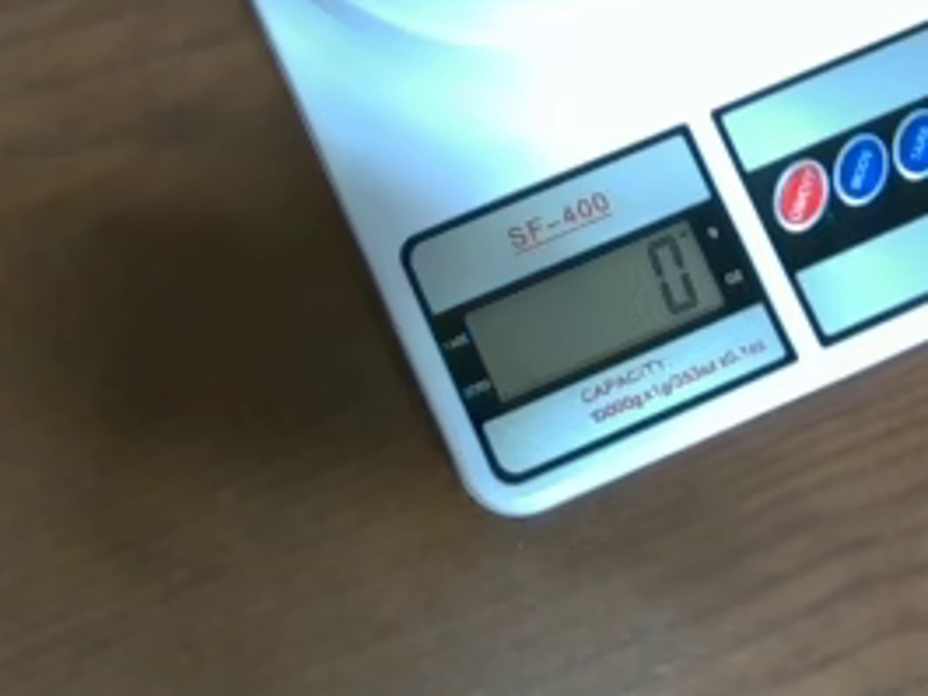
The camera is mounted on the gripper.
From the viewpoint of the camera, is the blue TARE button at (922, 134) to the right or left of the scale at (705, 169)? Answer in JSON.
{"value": "right"}
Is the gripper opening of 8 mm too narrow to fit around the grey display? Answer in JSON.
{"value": true}
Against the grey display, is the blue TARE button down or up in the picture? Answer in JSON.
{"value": "up"}
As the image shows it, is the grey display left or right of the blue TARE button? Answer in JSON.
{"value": "left"}
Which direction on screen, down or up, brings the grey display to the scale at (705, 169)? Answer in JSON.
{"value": "up"}
